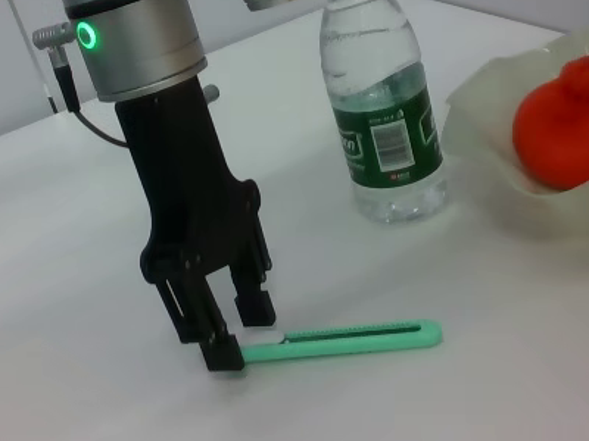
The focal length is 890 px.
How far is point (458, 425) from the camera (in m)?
0.397
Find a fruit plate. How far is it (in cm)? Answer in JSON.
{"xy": [492, 116], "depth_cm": 57.5}
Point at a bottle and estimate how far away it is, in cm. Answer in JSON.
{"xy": [385, 121], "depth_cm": 52.9}
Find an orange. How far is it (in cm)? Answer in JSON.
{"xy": [583, 110], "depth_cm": 52.4}
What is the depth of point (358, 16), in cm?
52.1
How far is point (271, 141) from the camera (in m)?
0.734
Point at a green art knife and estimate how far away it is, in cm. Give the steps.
Pixel: (345, 343)
Edge pixels: (242, 352), (441, 332)
Size in the image = √((441 − 242)² + (352 − 332)²) = 200 px
True size ≈ 10.5 cm
Distance = focal length × true size / size in the image = 890 × 10.5 / 200 = 46.7 cm
